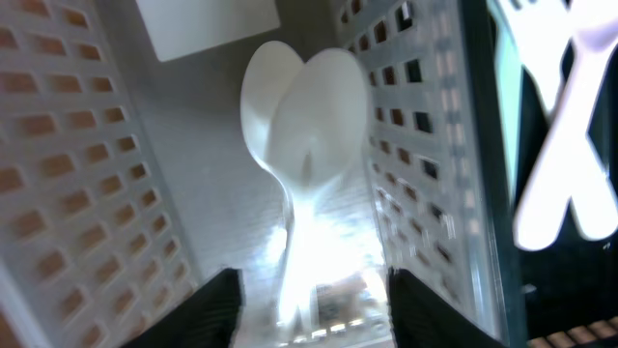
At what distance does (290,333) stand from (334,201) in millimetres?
87

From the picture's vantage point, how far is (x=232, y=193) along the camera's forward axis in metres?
0.165

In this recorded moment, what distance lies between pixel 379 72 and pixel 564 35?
4.12 inches

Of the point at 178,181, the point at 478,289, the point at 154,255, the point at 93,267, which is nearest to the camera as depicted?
the point at 478,289

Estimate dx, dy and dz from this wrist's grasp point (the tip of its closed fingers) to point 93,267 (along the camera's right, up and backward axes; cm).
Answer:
(-7.2, 0.3, -0.8)

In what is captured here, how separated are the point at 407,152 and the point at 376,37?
0.129 feet

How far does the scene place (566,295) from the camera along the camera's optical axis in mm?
186

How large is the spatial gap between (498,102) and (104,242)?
13.0cm

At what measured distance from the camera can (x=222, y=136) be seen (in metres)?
0.157

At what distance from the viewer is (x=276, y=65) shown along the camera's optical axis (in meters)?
0.146

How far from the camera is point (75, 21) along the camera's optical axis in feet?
0.414

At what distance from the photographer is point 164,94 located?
15.0cm

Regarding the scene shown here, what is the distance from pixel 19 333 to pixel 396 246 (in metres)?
0.137

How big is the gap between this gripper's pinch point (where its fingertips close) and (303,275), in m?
0.088

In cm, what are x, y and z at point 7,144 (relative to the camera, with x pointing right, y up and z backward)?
(-8.4, 0.8, -8.6)

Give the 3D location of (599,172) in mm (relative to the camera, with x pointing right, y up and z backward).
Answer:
(153, 1, -165)

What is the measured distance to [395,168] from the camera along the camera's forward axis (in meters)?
0.122

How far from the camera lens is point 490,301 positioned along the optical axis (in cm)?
8.4

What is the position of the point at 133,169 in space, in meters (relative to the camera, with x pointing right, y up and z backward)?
(-0.079, 0.002, -0.139)

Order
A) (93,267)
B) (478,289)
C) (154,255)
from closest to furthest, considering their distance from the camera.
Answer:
(478,289), (93,267), (154,255)

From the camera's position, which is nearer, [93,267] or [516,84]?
[93,267]

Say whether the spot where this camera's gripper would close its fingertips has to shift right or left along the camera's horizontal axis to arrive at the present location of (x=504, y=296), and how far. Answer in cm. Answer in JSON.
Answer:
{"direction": "right", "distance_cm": 5.3}

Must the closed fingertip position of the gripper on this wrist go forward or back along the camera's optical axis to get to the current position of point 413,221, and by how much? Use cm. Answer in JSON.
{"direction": "forward", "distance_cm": 2.1}

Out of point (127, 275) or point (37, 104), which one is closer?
point (37, 104)

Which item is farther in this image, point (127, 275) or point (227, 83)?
point (227, 83)

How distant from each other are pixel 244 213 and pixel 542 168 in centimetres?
15.8

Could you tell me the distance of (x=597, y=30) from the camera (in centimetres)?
14.3
